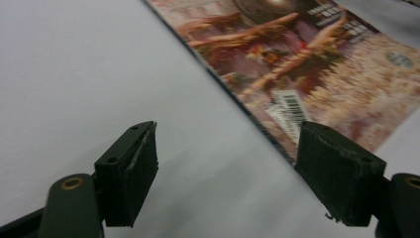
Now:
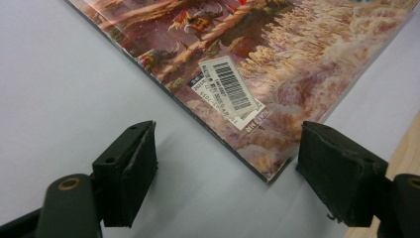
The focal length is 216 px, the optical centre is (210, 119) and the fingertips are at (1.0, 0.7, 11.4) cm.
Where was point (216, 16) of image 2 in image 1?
[283, 54]
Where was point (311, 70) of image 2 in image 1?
[361, 115]
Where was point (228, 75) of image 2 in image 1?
[295, 106]
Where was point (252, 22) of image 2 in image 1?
[312, 65]
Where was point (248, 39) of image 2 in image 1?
[309, 79]
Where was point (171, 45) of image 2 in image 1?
[249, 71]
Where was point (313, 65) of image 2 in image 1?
[362, 111]
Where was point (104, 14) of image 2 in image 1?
[192, 34]
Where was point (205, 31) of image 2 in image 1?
[275, 65]
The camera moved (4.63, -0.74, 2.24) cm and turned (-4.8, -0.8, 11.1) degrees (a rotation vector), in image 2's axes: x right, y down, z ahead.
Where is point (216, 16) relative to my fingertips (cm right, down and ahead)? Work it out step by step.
Match in image 1: (283, 54)
Lens distortion: small
Corrected for the turn = (283, 54) rotated by (4.8, 0.8, -11.1) degrees = (273, 20)
Parallax in x = 273 - 216 = 57 px
Pixels from centre = 273 - 210 = 63 px
Depth = (focal length · move right - pixels from centre · move ahead) / parallax = (216 · 4.63 - 63 · 2.24) / 57 = (1000.08 - 141.12) / 57 = 858.96 / 57 = 15.1 cm
Right of the camera = (x - centre x) · depth / focal length = (216 - 210) · 15.1 / 216 = 0.4 cm
Down from the camera = (y - centre y) · depth / focal length = (16 - 119) · 15.1 / 216 = -7.2 cm
From the fingertips = (right, down, depth) - fingertips = (0.4, -7.2, 15.1) - (1.0, 0.7, 11.4) = (-0.6, -7.9, 3.7) cm
Between the fingers? no
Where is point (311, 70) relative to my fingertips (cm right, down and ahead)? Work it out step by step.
Match in image 1: (361, 115)
Lens distortion: small
Corrected for the turn = (361, 115) rotated by (4.8, 0.8, -11.1) degrees = (362, 67)
Parallax in x = 362 - 311 = 51 px
Pixels from centre = 362 - 210 = 152 px
Depth = (focal length · move right - pixels from centre · move ahead) / parallax = (216 · 4.63 - 152 · 2.24) / 51 = (1000.08 - 340.48) / 51 = 659.6 / 51 = 12.9 cm
Right of the camera = (x - centre x) · depth / focal length = (311 - 210) · 12.9 / 216 = 6.0 cm
Down from the camera = (y - centre y) · depth / focal length = (70 - 119) · 12.9 / 216 = -2.9 cm
From the fingertips = (right, down, depth) - fingertips = (6.0, -2.9, 12.9) - (1.0, 0.7, 11.4) = (5.0, -3.6, 1.5) cm
Between the fingers? no
